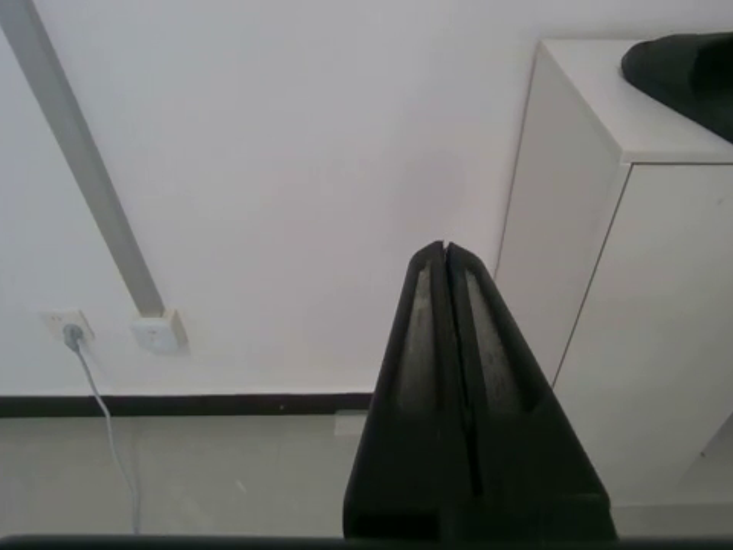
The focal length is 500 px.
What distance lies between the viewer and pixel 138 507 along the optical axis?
2.642 feet

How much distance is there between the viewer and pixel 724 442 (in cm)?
71.1

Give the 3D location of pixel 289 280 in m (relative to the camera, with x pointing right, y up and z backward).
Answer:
(-0.105, -0.008, -0.699)

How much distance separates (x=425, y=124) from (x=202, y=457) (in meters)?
0.66

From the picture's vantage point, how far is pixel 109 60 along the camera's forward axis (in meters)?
0.52

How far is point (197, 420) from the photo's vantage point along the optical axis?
891 mm

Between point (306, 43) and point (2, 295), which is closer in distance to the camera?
point (306, 43)

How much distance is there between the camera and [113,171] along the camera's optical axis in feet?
1.95

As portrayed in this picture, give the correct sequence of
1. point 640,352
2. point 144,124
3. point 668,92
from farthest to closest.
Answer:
point 144,124
point 640,352
point 668,92

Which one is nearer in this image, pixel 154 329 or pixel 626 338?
pixel 626 338

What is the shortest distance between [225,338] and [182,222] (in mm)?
214

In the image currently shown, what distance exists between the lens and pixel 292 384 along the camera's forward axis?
84.9cm

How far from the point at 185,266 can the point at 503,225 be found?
1.390 feet

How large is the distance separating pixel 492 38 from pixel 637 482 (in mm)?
595

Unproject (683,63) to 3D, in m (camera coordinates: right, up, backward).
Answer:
(0.228, 0.153, -0.341)

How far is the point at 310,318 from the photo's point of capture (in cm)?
74.6

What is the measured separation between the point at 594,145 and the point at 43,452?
0.95 meters

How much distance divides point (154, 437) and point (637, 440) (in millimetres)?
754

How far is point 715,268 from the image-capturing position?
0.37 m

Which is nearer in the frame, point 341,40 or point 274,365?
point 341,40

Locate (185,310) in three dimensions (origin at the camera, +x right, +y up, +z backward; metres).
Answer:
(-0.259, -0.052, -0.737)

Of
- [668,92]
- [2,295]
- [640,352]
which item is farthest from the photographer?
[2,295]

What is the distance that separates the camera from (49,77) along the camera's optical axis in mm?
515
